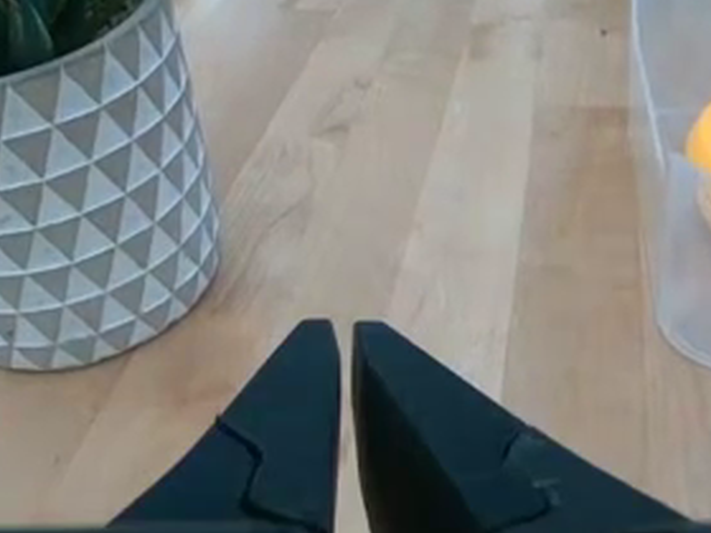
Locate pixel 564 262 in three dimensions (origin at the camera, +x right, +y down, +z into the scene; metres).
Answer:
(0.087, -0.002, 0.356)

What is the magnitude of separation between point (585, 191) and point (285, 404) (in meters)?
0.336

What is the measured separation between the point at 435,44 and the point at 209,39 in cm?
15.8

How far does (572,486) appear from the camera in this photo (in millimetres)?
67

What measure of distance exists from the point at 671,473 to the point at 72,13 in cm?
24.6

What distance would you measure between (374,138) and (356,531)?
23.6 cm

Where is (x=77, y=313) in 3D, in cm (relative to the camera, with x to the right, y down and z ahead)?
(-10.7, 1.8, 30.7)

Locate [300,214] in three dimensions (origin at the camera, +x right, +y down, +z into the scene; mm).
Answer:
(-27, -25, 396)

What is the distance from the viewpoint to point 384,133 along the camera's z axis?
449 millimetres

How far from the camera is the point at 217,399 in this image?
1.015 ft

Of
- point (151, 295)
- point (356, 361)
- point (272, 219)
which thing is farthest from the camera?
point (272, 219)

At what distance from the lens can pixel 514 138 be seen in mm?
434

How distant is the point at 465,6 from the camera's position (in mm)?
569

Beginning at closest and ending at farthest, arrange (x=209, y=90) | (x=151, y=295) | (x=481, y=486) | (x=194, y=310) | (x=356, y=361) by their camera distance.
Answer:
(x=481, y=486)
(x=356, y=361)
(x=151, y=295)
(x=194, y=310)
(x=209, y=90)

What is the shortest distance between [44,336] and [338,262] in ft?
0.425

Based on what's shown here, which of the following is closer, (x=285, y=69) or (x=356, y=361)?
(x=356, y=361)

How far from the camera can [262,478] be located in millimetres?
66

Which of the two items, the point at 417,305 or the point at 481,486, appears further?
the point at 417,305

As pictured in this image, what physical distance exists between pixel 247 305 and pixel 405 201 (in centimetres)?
9.7

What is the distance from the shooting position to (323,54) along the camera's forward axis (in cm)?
52.8

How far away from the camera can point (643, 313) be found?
33.0 cm

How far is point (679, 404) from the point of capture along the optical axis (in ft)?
0.968
